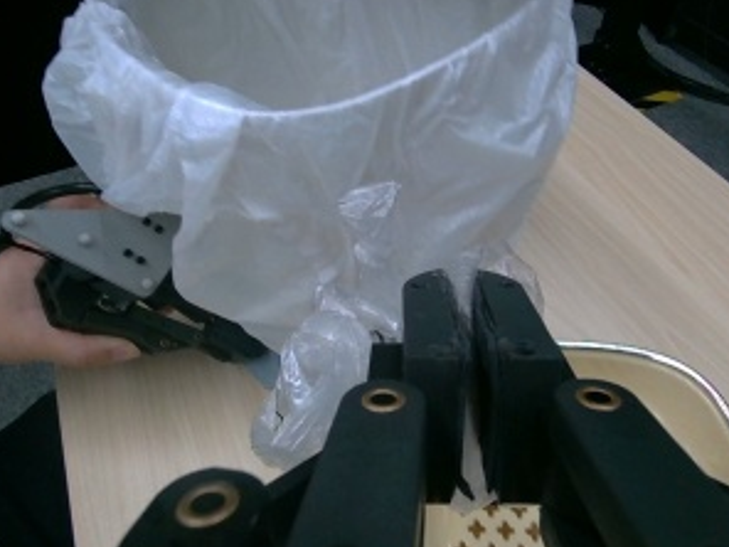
> What's the camera depth reading for the surface at (274, 319)? (in centimeters)
Around 27.7 cm.
> depth from camera for the surface at (619, 13)
(in centimeters)
Around 152.0 cm.
> What's the distance to the surface at (562, 121) from the camera position? (in centimeters)
Around 25.4 cm.
> Depth reading at the surface at (291, 203)? (in centimeters)
Around 22.2 cm.
